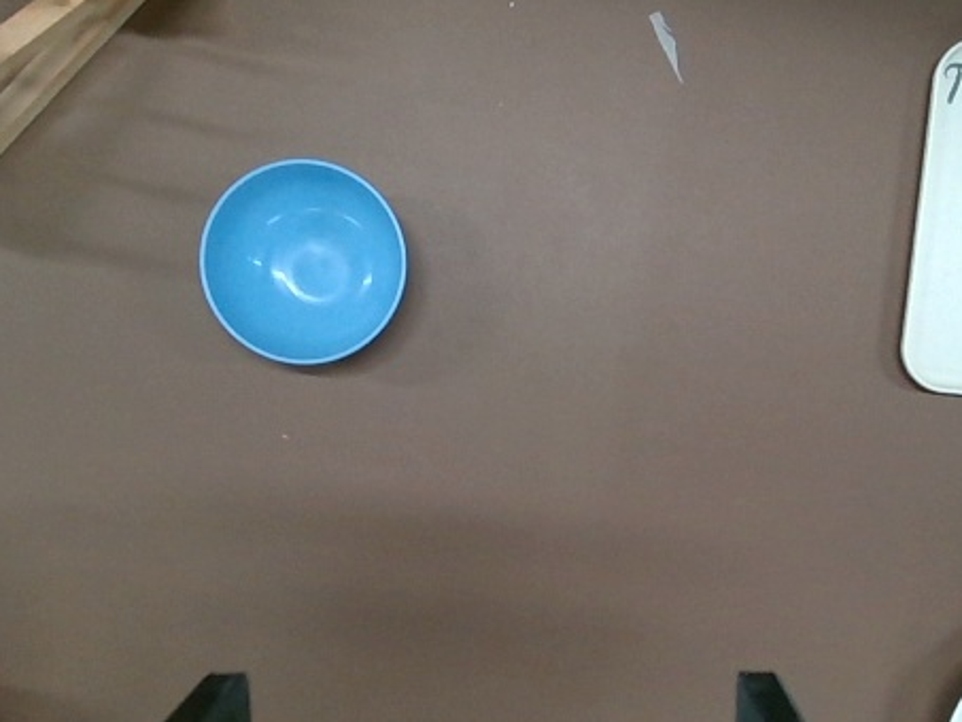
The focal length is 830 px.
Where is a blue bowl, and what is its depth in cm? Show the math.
Pixel: (302, 243)
Endpoints: (200, 262), (406, 262)
Size in the image = 406 − 200 = 206 px
Physical size ≈ 13.4 cm
Depth = focal length × physical size / size in the image = 830 × 13.4 / 206 = 54.0 cm
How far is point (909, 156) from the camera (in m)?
0.610
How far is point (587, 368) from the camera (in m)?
0.605
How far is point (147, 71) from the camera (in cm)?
57.4
